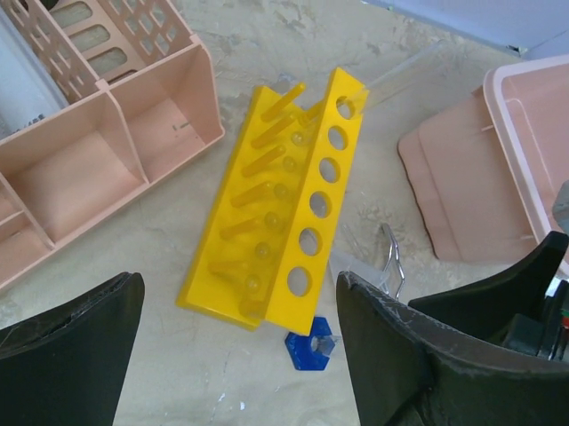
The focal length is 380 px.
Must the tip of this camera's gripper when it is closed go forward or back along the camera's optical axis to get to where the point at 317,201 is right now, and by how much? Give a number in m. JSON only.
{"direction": "forward", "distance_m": 0.162}

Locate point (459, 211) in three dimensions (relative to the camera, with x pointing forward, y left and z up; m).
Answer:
(0.440, -0.194, 0.001)

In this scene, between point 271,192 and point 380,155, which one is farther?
point 380,155

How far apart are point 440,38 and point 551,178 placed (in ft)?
0.881

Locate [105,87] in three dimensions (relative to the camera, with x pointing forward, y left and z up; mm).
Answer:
(233, 113, 79)

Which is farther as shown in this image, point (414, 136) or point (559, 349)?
point (414, 136)

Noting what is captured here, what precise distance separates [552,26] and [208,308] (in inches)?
29.86

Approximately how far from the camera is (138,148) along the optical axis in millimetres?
323

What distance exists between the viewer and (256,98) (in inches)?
15.37

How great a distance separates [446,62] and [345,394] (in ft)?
1.625

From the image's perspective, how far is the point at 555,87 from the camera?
0.554 meters

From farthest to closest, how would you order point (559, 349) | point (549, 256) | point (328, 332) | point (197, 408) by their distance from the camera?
point (328, 332)
point (197, 408)
point (549, 256)
point (559, 349)

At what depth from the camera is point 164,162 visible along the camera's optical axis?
333mm

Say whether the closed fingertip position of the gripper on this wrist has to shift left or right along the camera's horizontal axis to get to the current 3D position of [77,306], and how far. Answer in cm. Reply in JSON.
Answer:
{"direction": "left", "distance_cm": 3.8}

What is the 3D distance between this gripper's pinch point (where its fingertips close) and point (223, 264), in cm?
17.9

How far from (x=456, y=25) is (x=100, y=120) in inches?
23.94

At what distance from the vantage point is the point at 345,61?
0.481m

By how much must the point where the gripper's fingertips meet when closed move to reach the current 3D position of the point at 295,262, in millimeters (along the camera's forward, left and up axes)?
(134, -26, -10)

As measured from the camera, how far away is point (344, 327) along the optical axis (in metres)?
0.139

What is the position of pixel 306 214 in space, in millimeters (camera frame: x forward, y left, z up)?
(293, -16, -1)

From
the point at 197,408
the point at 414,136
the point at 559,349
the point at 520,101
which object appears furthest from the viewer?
the point at 520,101

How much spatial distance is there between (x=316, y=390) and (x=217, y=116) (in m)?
0.275

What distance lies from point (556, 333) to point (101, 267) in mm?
292

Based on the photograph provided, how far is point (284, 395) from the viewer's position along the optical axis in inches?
13.95

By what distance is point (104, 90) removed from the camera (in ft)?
0.763

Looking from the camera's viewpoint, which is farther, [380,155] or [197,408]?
[380,155]

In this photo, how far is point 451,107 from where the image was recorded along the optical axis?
1.348 ft
